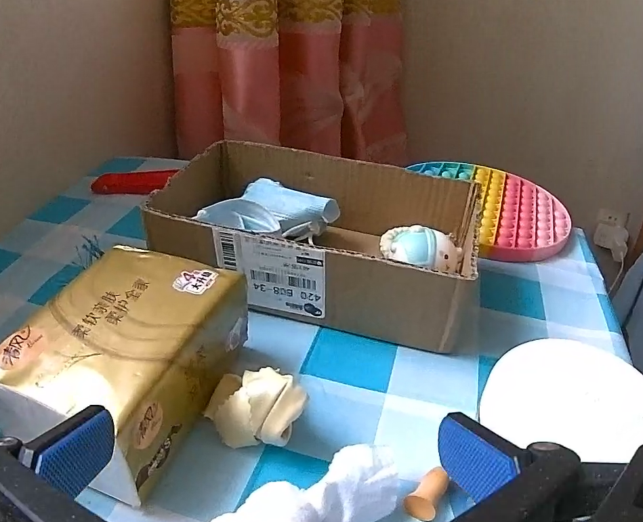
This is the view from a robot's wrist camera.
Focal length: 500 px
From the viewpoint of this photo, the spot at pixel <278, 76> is 60.0 cm away.
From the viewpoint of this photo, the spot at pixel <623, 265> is 109.2 cm away.
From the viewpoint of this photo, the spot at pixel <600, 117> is 102.1 cm away.
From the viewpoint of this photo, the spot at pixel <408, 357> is 32.2 cm away.
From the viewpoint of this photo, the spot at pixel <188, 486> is 22.8 cm away.
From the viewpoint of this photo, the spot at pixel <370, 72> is 89.1 cm away.
